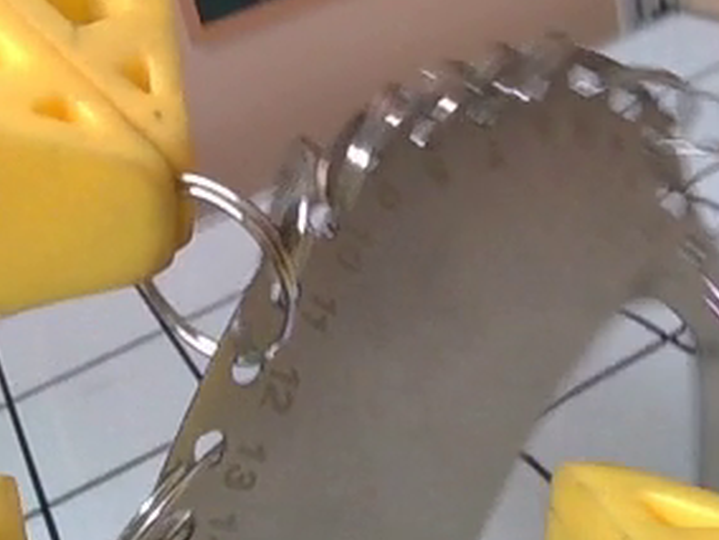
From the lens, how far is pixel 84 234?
10.6cm

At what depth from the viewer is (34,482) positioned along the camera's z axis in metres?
0.512

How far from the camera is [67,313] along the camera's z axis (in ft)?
2.109

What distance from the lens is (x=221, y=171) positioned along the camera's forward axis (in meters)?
0.779

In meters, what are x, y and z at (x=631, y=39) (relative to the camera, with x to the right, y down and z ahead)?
(0.217, -0.186, 0.811)

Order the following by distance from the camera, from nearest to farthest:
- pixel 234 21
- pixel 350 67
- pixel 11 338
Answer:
pixel 11 338
pixel 234 21
pixel 350 67

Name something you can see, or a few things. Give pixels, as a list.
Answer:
- keyring (282, 285)

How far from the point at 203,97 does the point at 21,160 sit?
2.191 feet

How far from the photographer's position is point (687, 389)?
18.82 inches

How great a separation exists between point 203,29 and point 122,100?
0.652 metres

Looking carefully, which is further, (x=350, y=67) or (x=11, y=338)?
(x=350, y=67)

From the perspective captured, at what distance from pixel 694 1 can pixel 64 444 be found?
65.8 cm

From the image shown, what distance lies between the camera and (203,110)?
755mm

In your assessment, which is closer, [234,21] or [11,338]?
[11,338]

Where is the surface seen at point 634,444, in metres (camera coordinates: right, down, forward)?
(0.117, 0.074, 0.456)

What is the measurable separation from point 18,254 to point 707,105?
0.659 m

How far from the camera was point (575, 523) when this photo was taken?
0.296 ft

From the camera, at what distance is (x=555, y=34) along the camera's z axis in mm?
879
